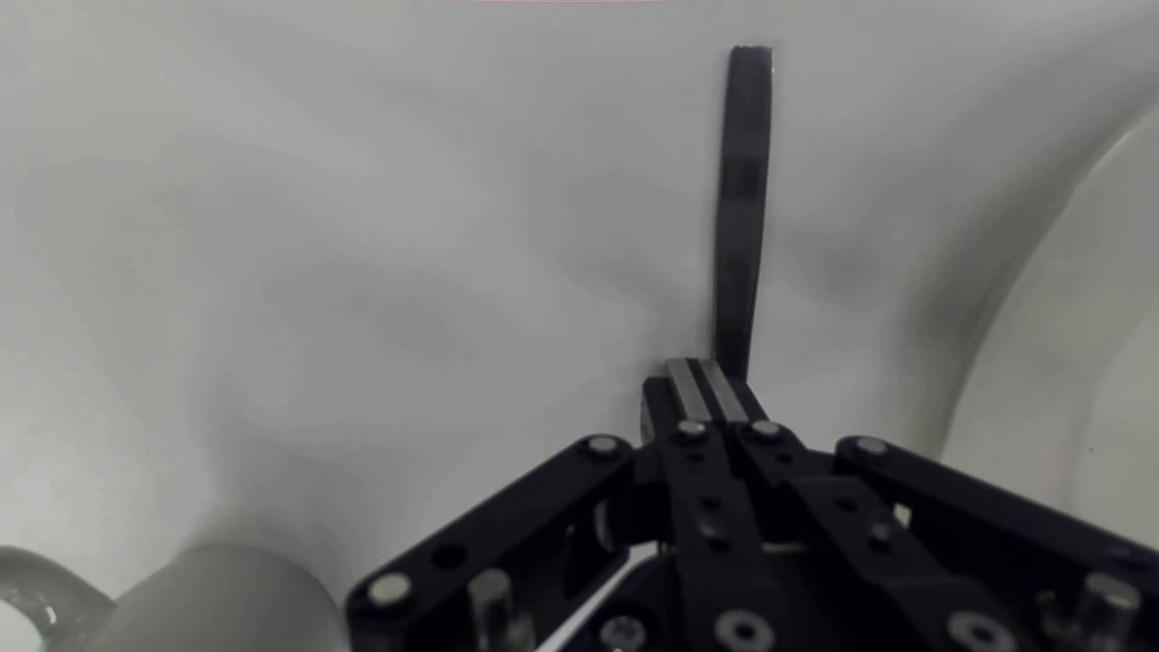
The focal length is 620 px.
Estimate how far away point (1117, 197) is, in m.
0.133
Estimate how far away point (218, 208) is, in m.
0.161
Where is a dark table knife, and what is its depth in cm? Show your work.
Location: (745, 180)
Edges: (715, 211), (764, 214)
Size in pixels = √((764 - 715)² + (214 - 211)²) = 49 px
Actual size ≈ 1.2 cm
Depth = focal length × actual size / size in pixels = 620 × 1.2 / 49 = 15.2 cm
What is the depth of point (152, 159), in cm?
15.8
